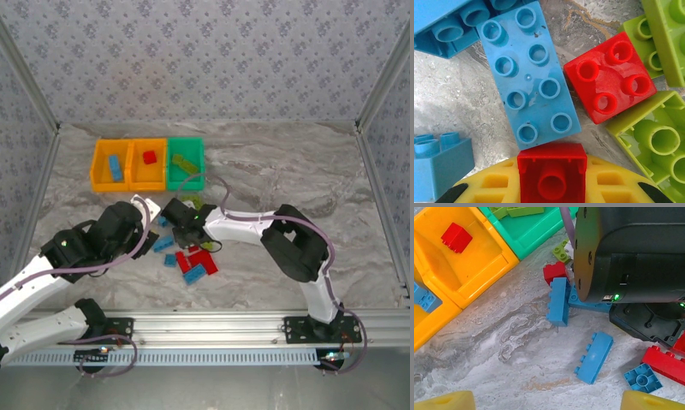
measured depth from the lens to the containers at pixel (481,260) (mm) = 411
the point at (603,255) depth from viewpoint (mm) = 101
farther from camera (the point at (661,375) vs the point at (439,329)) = point at (439,329)
